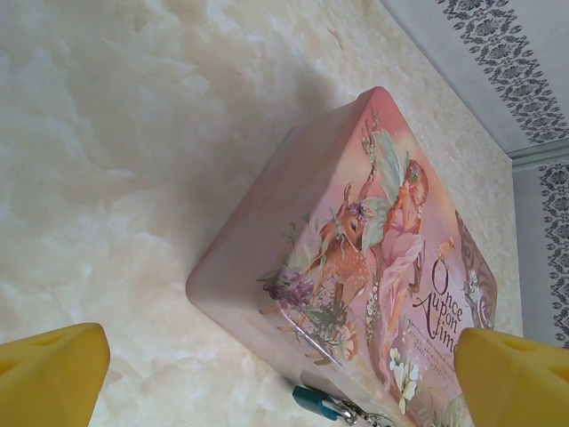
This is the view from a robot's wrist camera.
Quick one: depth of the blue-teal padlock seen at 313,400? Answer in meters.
Its depth is about 0.233 m.
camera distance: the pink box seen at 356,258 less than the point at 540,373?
No
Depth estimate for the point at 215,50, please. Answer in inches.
10.0 in, roughly.
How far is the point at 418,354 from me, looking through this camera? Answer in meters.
About 0.225 m from the camera.
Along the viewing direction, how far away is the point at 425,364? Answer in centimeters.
22.9 cm.
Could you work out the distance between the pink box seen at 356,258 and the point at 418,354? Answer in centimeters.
8.8 cm or so.
